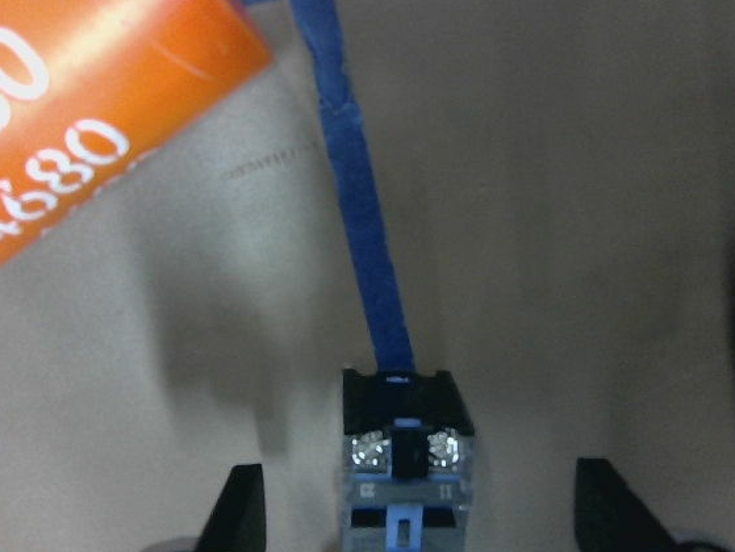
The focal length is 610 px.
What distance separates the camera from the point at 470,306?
0.164 m

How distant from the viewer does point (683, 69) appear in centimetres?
14.9

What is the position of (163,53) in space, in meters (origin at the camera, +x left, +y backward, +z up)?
(0.035, -0.103, 0.038)

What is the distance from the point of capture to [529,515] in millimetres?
184

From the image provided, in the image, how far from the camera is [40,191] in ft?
0.368

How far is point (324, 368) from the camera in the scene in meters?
0.167

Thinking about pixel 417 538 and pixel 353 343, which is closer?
pixel 417 538

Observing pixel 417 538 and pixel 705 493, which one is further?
pixel 705 493

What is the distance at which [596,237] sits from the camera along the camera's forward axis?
0.159m

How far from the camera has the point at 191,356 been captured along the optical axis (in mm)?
163

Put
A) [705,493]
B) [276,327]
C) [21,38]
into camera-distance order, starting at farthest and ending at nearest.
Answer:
[705,493], [276,327], [21,38]

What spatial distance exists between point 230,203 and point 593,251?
0.095 metres

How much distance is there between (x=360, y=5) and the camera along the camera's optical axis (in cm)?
14.1

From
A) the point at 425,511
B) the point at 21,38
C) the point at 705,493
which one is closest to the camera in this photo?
the point at 21,38

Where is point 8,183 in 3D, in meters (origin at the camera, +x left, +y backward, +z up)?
(0.064, -0.108, 0.016)

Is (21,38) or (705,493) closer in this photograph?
(21,38)

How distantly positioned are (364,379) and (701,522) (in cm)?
11.7

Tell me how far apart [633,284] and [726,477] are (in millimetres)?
71

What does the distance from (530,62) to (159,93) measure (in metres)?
0.088

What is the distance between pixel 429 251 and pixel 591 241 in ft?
0.140

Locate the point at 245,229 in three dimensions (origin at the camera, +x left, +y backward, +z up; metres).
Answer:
(0.031, -0.154, 0.012)

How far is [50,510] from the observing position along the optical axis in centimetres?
17.4
